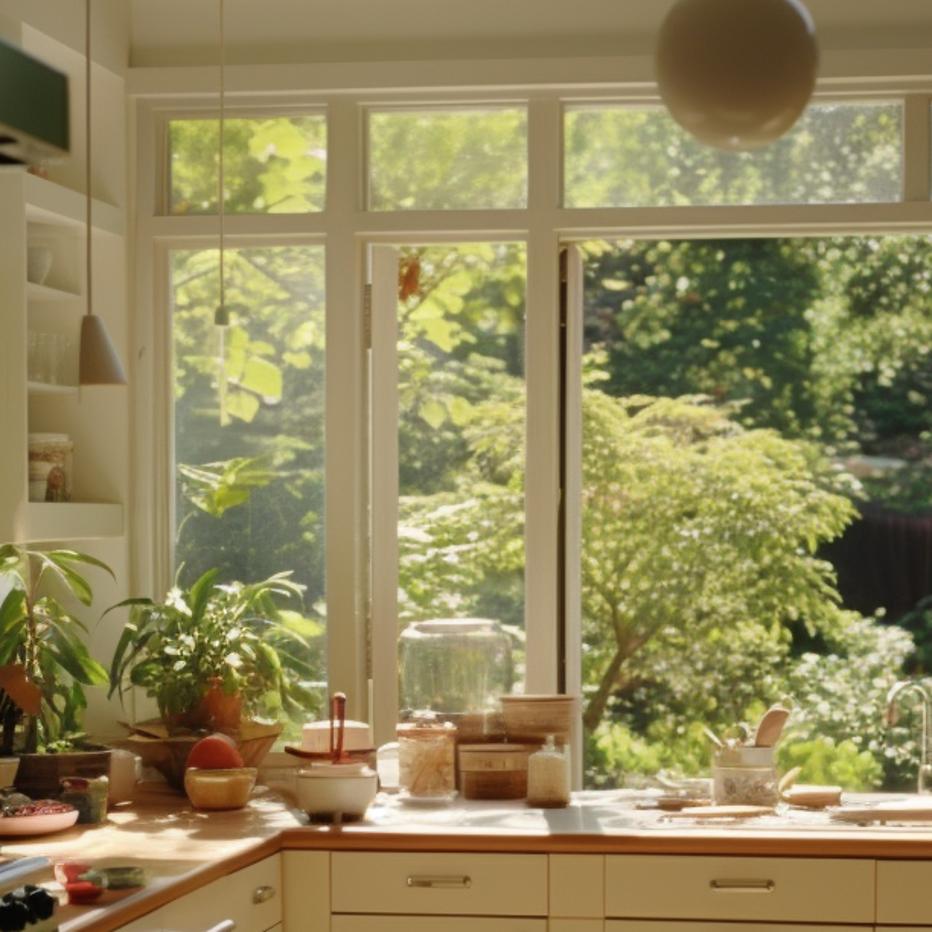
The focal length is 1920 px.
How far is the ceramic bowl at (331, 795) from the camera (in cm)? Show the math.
Endpoints: (294, 788), (377, 788)
True span ≈ 18.0 cm
Apparent span = 377 - 294 = 83 px
Distance from the camera = focal length * true span / apparent span = 1920 * 18.0 / 83 = 416.4 cm
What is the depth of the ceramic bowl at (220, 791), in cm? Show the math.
Endpoints: (184, 784), (254, 784)
True span ≈ 15.4 cm
Apparent span = 254 - 184 = 70 px
Distance from the camera = focal length * true span / apparent span = 1920 * 15.4 / 70 = 422.4 cm
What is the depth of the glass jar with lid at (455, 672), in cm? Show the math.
Endpoints: (459, 617), (459, 741)
True span ≈ 30.5 cm
Apparent span = 741 - 617 = 124 px
Distance from the camera = focal length * true span / apparent span = 1920 * 30.5 / 124 = 472.3 cm
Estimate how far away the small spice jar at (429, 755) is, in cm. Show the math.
Endpoints: (426, 720), (426, 799)
True span ≈ 18.5 cm
Apparent span = 799 - 720 = 79 px
Distance from the camera = focal length * true span / apparent span = 1920 * 18.5 / 79 = 449.6 cm
